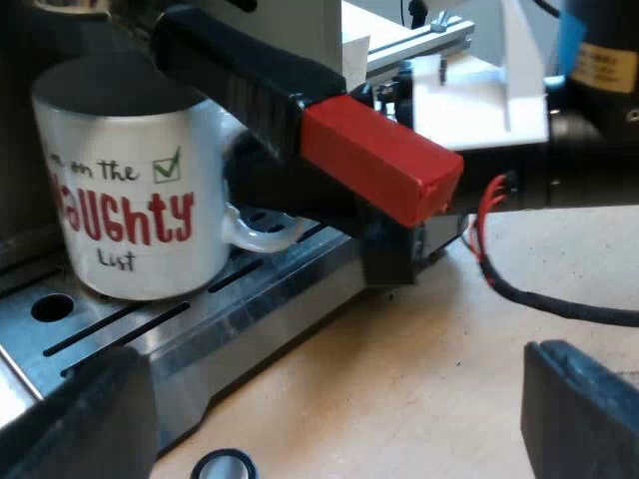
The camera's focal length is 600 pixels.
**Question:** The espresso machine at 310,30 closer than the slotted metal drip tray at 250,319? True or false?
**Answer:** false

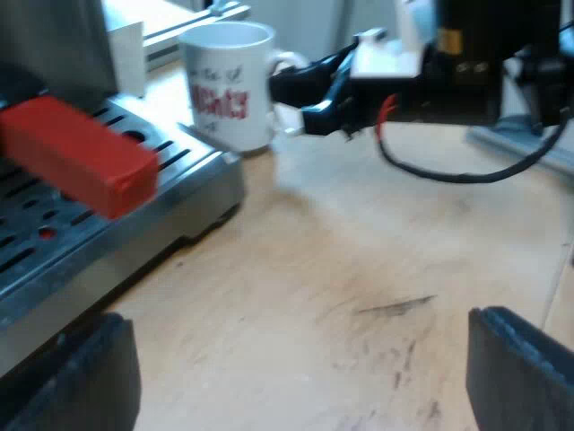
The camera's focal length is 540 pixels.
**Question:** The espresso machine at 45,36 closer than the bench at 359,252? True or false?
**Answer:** true

